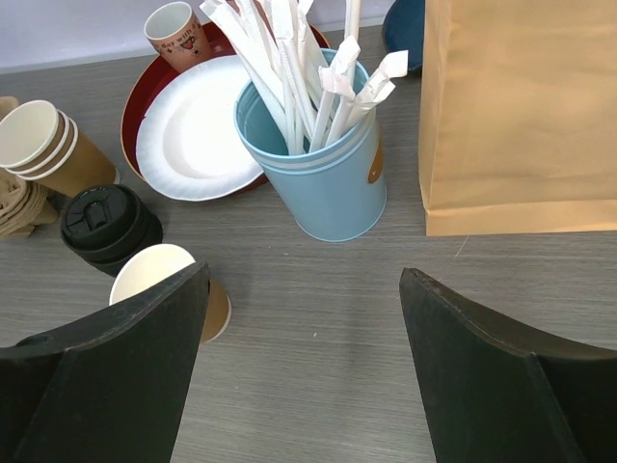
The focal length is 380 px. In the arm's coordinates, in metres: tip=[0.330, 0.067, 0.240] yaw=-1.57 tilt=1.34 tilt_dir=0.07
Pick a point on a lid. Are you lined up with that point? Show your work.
Lid: at (99, 216)
Where the gripper would land if lowered straight down: (369, 356)
Error right in the picture ≈ -0.272 m
Error up in the picture ≈ 0.140 m
Picture right, in the arm's axes = (cos(yaw), sin(yaw)) = (cos(-1.57), sin(-1.57)) = (0.001, -1.000)
Picture up, in the arm's axes = (-sin(yaw), cos(yaw)) = (1.000, 0.001)
Move = error right * picture right + error up * picture up = -0.272 * (0.001, -1.000) + 0.140 * (1.000, 0.001) = (0.140, 0.272) m
New position = tip + move = (0.330, 0.067) + (0.140, 0.272) = (0.470, 0.339) m
Length of the move = sqrt(0.140^2 + 0.272^2) = 0.306 m
Lined up (within 0.02 m)? 0.306 >= 0.02, so no
